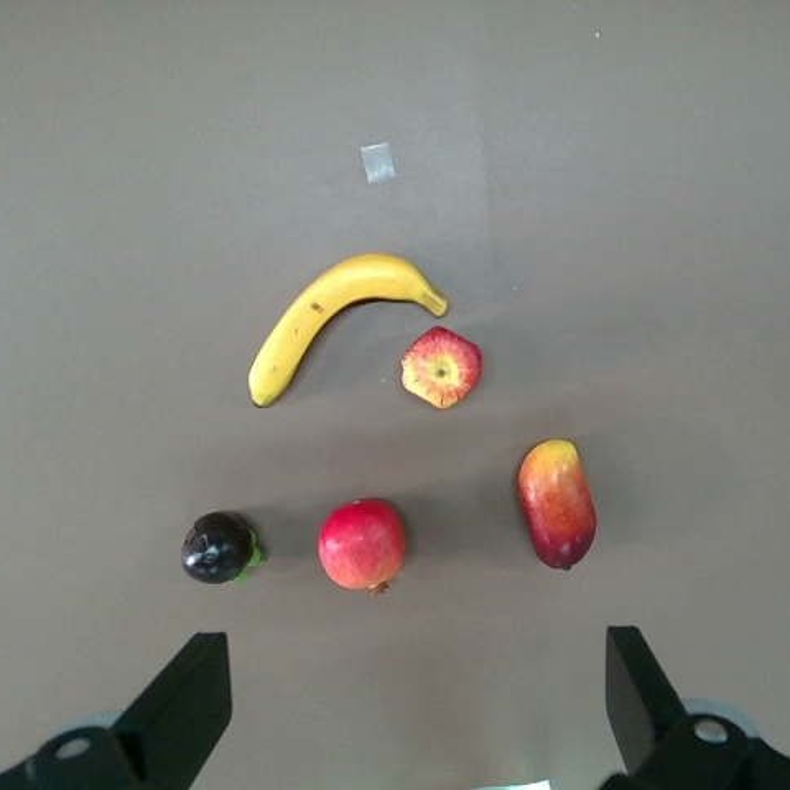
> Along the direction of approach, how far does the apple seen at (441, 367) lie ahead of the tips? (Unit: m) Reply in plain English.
Ignoring sideways offset, the apple seen at (441, 367) is ahead of the fingertips along the gripper's axis by 0.369 m.
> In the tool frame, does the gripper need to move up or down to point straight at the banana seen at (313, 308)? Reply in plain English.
For pointing at the banana seen at (313, 308), the required vertical shift in the gripper's frame is up.
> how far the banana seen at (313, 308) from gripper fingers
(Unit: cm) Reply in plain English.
The straight-line distance between the gripper tips and the banana seen at (313, 308) is 41.2 cm.
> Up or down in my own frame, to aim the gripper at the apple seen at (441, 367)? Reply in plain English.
In the gripper's frame, the vertical direction toward the apple seen at (441, 367) is up.
